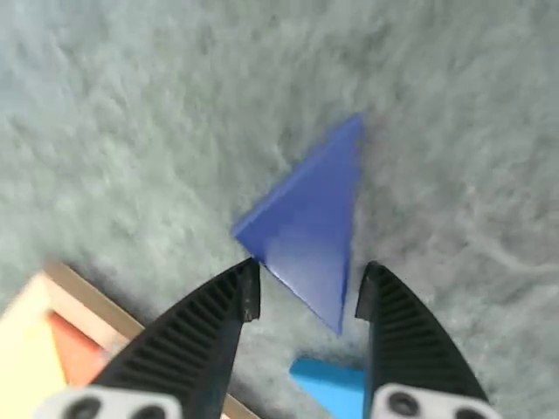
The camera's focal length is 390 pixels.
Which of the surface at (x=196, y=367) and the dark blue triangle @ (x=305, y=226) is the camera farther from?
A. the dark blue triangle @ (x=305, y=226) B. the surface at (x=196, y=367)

A.

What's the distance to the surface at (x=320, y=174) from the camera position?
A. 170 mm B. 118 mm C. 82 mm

B.

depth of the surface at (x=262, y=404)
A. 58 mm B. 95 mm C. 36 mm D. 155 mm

D.

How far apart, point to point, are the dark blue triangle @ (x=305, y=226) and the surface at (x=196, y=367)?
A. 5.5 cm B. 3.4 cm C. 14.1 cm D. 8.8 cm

A.

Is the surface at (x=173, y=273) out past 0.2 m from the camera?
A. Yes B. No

B.

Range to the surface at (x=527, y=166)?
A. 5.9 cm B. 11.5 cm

B.

